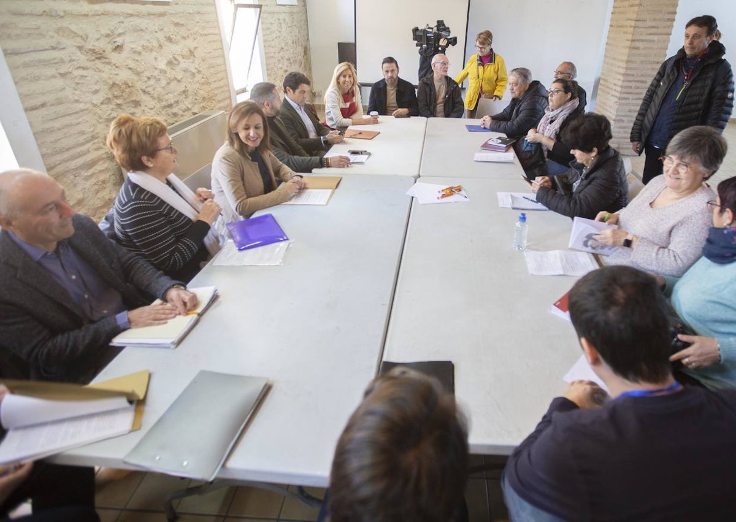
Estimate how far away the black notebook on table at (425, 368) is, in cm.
143.6
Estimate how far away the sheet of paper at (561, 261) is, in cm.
202.1
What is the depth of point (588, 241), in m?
2.12
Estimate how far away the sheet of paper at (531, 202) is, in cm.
265.4
